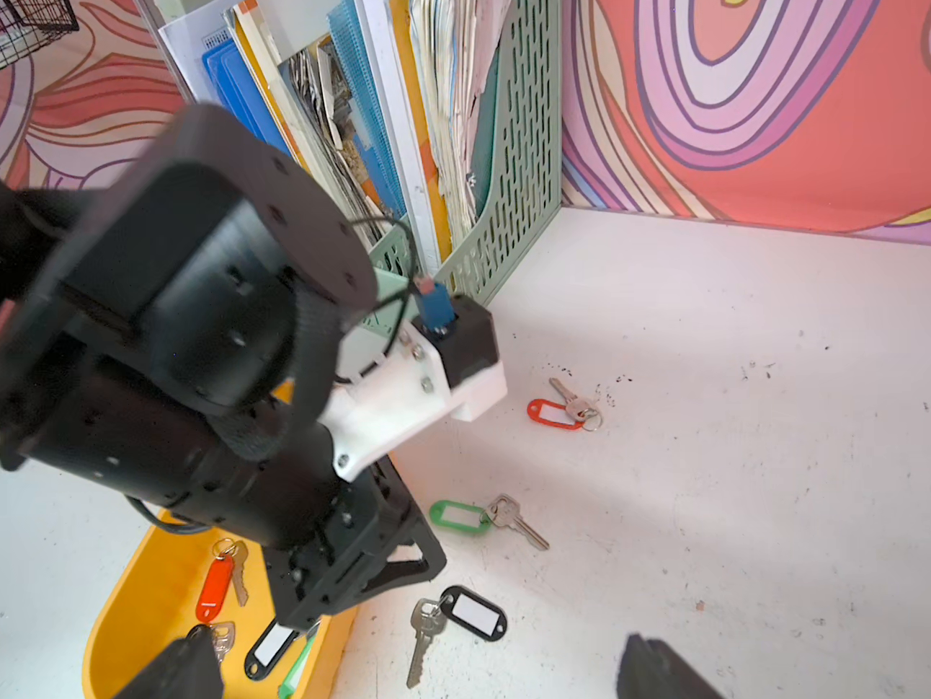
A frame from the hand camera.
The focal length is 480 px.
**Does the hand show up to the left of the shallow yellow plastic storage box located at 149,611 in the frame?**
nope

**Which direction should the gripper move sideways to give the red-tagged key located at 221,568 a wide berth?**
right

